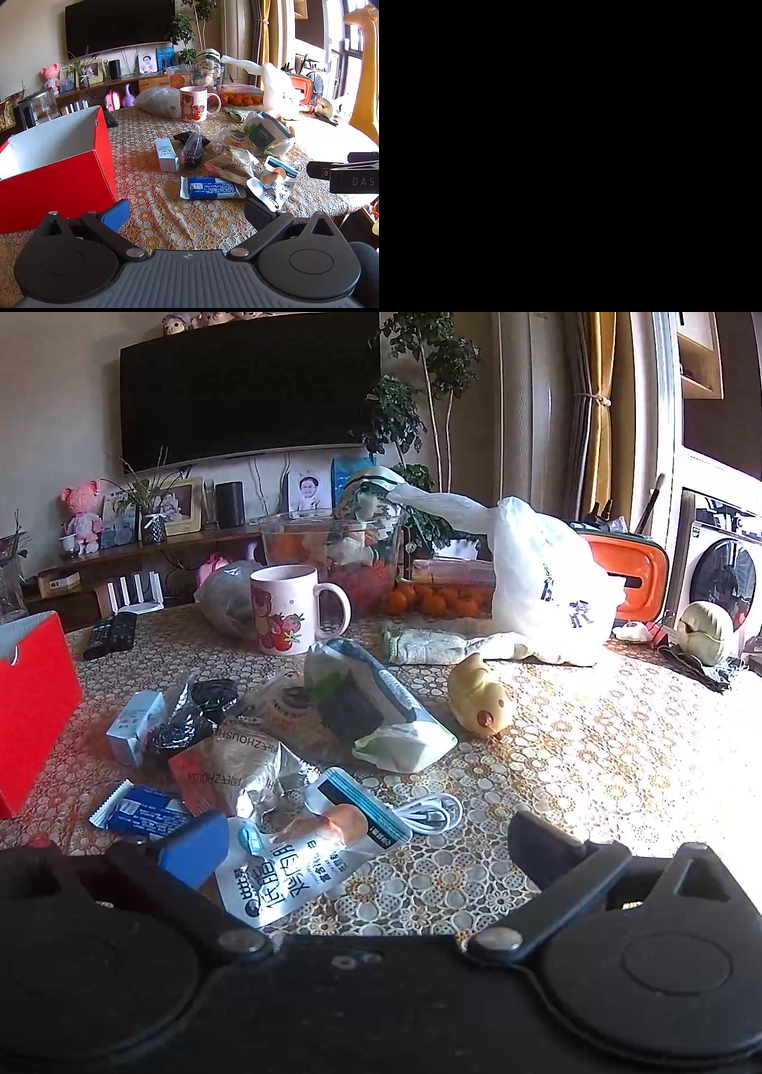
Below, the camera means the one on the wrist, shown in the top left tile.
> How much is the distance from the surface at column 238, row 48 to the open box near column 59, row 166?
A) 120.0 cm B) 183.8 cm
B
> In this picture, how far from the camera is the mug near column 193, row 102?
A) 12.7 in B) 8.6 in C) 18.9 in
C
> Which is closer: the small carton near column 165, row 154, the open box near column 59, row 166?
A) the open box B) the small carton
A
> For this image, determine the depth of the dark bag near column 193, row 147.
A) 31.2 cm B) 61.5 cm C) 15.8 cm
A
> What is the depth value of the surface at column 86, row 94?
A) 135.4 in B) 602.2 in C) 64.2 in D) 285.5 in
C
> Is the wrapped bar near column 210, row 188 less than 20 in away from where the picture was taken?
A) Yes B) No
A
